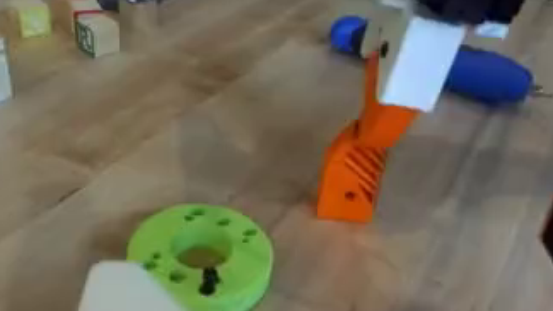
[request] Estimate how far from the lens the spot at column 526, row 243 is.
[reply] 44.6 cm
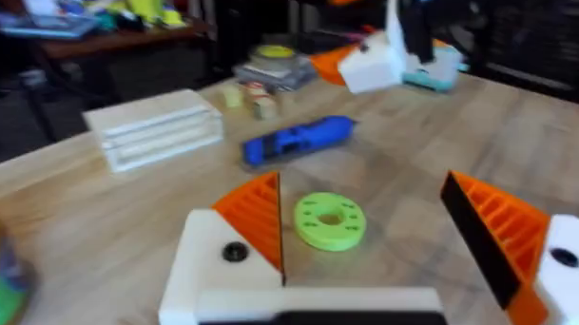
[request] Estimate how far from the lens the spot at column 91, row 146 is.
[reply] 56.3 cm
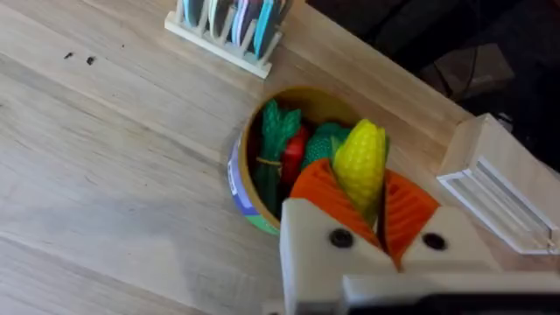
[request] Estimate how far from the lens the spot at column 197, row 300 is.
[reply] 29.8 cm
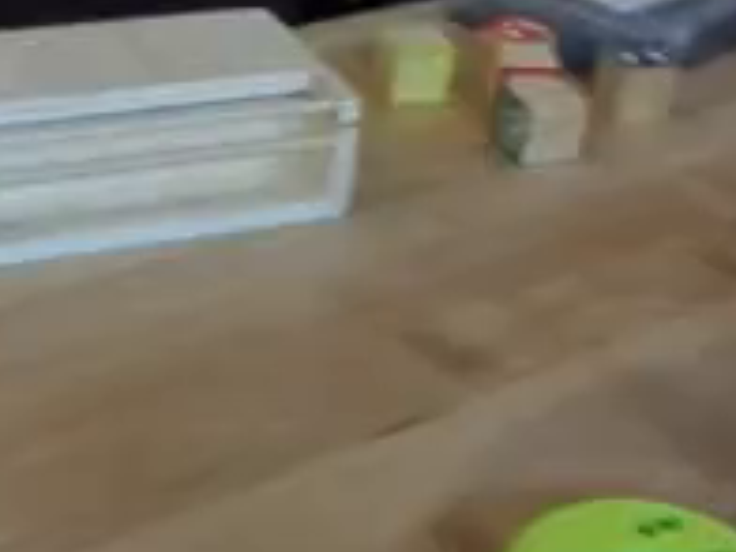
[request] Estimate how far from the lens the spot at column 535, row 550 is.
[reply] 39.9 cm
